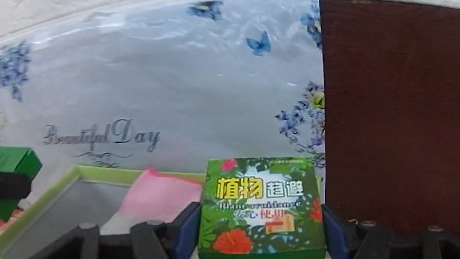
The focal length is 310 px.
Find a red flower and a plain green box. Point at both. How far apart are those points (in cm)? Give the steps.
Red flower: at (234, 242), depth ≈ 12.2 cm
Plain green box: at (4, 158), depth ≈ 18.0 cm
Gap across the image ≈ 19.1 cm
Depth gap = 18.0 - 12.2 = 5.8 cm
Total distance = √(gap across the image² + depth gap²) = √(19.1² + 5.8²) = 20.0 cm
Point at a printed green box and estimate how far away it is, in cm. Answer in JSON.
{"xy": [262, 205], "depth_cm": 13.5}
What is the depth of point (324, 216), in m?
0.127
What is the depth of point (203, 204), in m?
0.137
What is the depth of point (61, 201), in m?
0.288
